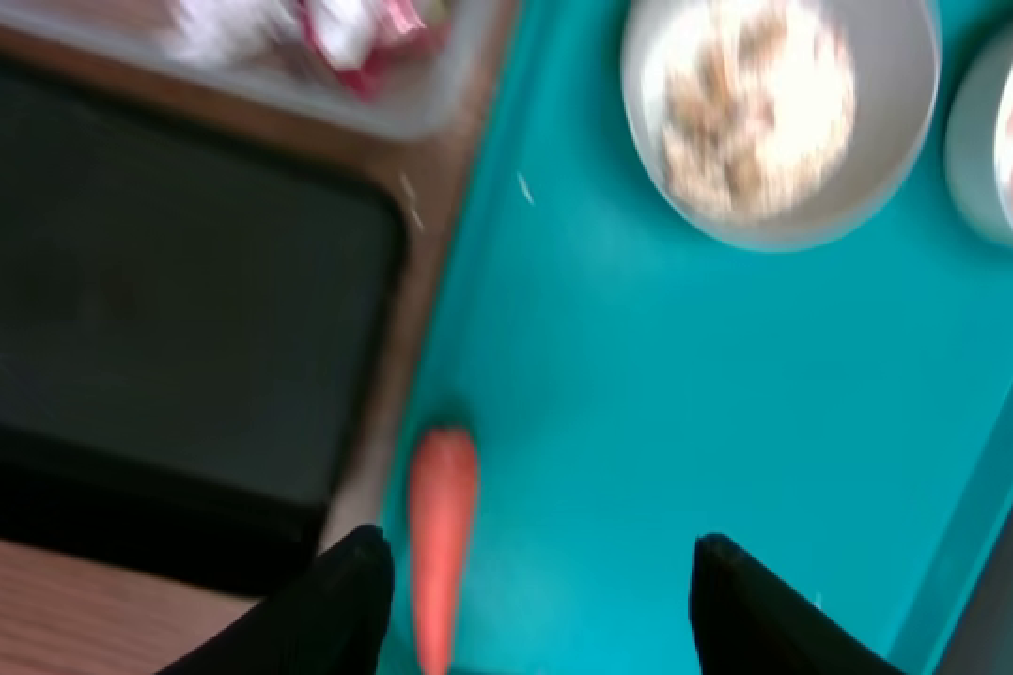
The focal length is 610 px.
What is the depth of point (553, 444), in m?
0.295
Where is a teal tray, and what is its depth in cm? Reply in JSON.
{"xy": [797, 401], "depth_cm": 30.0}
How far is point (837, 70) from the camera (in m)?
0.256
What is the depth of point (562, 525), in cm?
30.3
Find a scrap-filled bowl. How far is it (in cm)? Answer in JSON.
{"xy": [777, 166], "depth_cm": 26.1}
